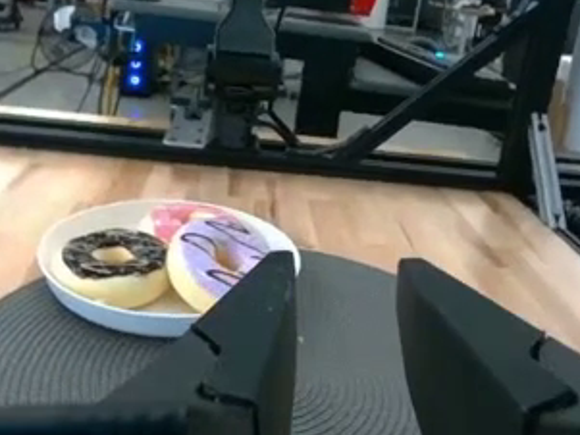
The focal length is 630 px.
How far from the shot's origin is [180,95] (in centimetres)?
75.3

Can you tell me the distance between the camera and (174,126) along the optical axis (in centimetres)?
77.8

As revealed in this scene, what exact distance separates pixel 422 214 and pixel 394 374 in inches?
12.56

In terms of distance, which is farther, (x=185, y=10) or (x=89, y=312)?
(x=185, y=10)

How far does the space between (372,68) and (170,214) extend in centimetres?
85.1

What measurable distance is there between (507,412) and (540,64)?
0.787m

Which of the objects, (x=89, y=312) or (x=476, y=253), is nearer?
(x=89, y=312)

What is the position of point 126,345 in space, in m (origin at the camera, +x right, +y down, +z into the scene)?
(-0.106, 0.082, 0.411)

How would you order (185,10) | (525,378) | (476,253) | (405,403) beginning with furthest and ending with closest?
(185,10) → (476,253) → (405,403) → (525,378)

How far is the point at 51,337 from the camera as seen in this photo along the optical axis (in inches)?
16.12

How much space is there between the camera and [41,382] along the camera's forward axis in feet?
1.216

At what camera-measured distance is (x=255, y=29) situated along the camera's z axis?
2.308ft

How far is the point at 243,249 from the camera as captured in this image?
1.591 ft

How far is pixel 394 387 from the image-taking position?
1.363ft

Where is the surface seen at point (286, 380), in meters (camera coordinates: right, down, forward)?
(0.000, 0.021, 0.082)

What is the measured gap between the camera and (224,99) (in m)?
0.741

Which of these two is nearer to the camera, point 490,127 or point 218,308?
point 218,308

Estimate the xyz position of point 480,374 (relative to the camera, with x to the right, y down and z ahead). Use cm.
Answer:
(2.2, 1.8, 7.3)

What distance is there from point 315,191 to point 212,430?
71.2cm

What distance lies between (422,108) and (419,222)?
0.606 feet

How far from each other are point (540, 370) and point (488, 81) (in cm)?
82.8

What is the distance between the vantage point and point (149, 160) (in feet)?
2.531

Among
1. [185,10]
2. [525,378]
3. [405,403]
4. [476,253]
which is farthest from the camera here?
[185,10]
